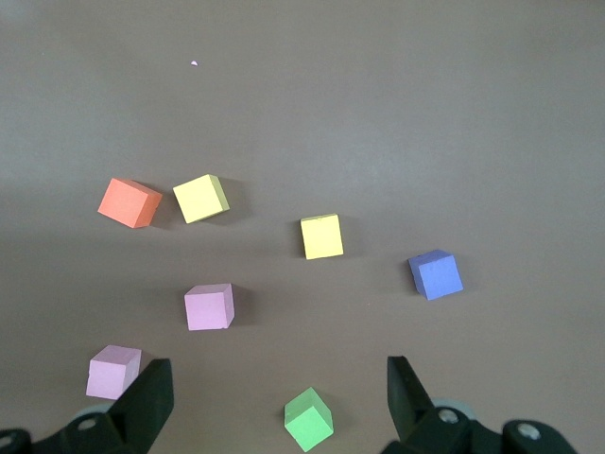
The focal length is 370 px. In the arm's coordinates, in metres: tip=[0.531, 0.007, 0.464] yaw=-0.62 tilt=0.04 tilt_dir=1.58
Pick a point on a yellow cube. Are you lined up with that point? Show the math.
Yellow cube: at (200, 196)
Spot straight below the gripper: (302, 240)
Error right in the image ≈ -0.153 m
Error up in the image ≈ 0.077 m
Image right, in the arm's axes = (cos(yaw), sin(yaw)) = (cos(-0.62), sin(-0.62)) = (0.814, -0.581)
Image up, in the arm's axes = (-sin(yaw), cos(yaw)) = (0.581, 0.814)
Move = error right × image right + error up × image up = -0.153 × (0.814, -0.581) + 0.077 × (0.581, 0.814) = (-0.080, 0.152) m
New position = tip + move = (0.531, 0.007) + (-0.080, 0.152) = (0.451, 0.159) m
Length of the move = √((-0.080)² + 0.152²) = 0.172 m
Lined up (within 0.02 m)? 0.172 ≥ 0.02, so no
